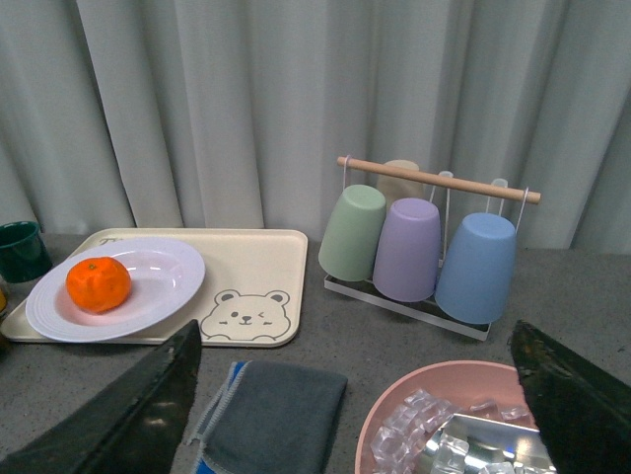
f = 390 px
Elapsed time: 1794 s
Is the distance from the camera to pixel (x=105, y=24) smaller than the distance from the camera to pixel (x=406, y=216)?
No.
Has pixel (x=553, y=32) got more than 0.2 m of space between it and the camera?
Yes.
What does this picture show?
A dark tabletop in front of a pale curtain holds a tray with a plate and an orange fruit, a rack of pastel cups, a folded cloth and a pink bowl of clear ice-like cubes, with two blurry dark gripper parts at the edges.
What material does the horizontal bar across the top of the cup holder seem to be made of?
It seems to be made of wood.
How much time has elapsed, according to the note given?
1794 seconds
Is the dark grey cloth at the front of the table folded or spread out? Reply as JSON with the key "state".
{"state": "folded"}
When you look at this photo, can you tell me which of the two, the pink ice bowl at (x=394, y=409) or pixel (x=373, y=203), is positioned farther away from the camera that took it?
Pixel (x=373, y=203).
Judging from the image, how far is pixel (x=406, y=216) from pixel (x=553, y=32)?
0.358 m.
